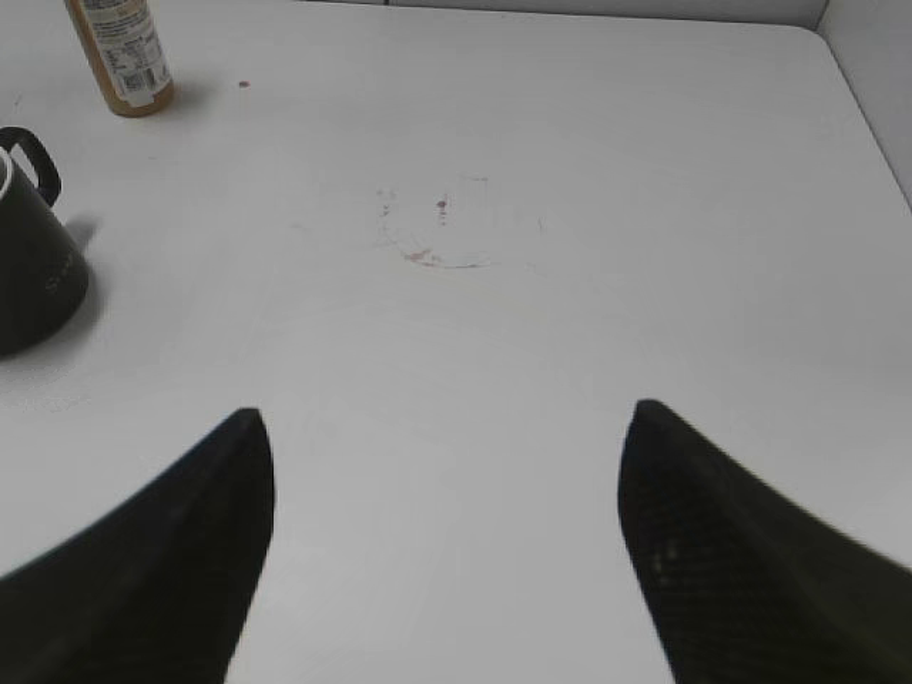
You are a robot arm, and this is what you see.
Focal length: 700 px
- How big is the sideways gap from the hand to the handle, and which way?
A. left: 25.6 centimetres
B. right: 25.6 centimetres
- A
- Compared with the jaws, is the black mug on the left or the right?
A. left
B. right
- A
